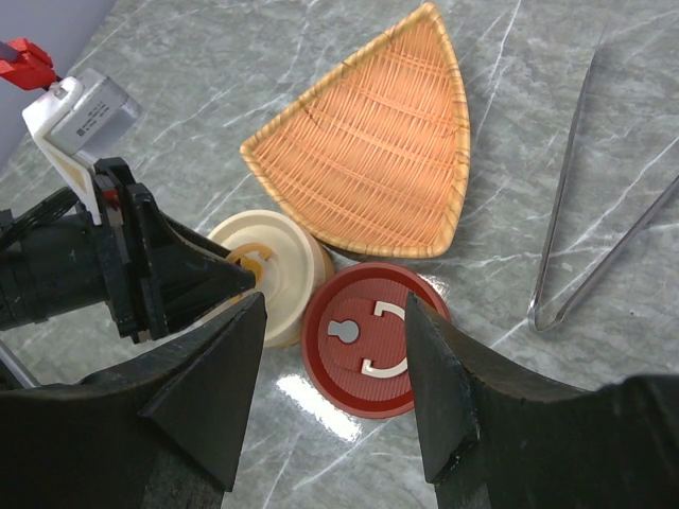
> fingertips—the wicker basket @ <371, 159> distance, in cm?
The fingertips are 28.7 cm from the wicker basket @ <371, 159>.
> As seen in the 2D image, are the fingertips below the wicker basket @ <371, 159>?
Yes.
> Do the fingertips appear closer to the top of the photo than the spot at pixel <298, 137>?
No.
